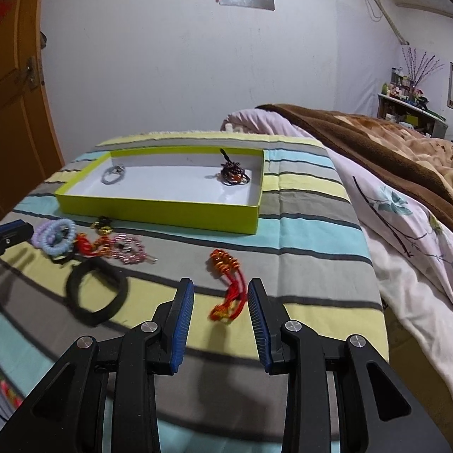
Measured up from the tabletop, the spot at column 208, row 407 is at 0.00 m.
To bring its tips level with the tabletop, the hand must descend 0.03 m.
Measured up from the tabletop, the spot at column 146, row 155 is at 0.02 m.
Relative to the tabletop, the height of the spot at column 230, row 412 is 0.00 m.
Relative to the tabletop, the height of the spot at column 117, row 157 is 0.02 m.
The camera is 0.15 m above the tabletop.
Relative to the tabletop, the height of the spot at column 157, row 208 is 0.02 m.
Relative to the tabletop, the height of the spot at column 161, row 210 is 0.02 m.
